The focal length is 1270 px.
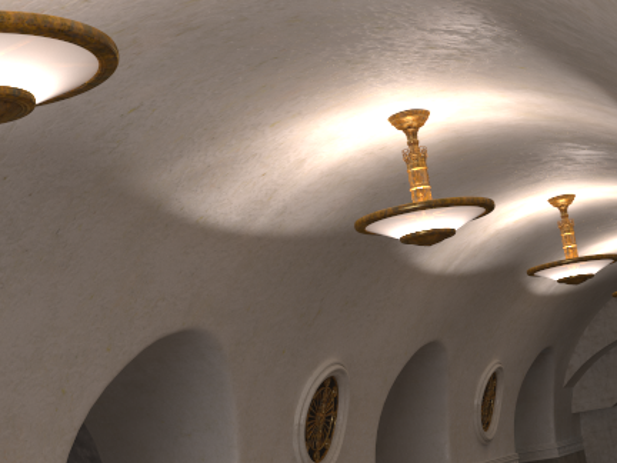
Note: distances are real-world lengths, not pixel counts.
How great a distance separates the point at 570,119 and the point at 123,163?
3298 mm

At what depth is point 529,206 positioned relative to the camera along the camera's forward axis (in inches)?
532

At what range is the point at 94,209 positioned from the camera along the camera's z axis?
8079 mm

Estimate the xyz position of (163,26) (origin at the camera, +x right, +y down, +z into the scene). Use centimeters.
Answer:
(-73, -104, 653)

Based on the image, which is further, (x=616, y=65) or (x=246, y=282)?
(x=246, y=282)

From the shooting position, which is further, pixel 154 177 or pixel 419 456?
pixel 419 456

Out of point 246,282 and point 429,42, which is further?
point 246,282

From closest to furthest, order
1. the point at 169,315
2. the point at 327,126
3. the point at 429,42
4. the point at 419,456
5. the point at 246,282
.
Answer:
the point at 429,42 → the point at 327,126 → the point at 169,315 → the point at 246,282 → the point at 419,456

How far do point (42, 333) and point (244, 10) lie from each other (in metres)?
2.96

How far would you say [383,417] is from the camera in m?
17.1

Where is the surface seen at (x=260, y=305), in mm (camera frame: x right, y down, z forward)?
(-403, 630, 10927)

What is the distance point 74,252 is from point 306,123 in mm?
1753

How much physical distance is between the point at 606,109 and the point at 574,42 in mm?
2291

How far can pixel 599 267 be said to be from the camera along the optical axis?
43.1 ft

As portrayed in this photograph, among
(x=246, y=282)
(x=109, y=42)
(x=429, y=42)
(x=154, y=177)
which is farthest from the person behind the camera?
(x=246, y=282)

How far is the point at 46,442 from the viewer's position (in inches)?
345

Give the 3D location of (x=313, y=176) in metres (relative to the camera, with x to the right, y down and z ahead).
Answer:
(0.04, -0.42, 9.73)

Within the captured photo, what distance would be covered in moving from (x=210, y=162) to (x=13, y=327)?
1.65 meters

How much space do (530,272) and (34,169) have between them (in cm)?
708

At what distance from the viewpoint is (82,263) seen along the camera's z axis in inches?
330

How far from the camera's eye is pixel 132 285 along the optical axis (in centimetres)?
904

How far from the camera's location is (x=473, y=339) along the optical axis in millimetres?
16903

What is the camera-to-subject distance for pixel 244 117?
8.15 meters
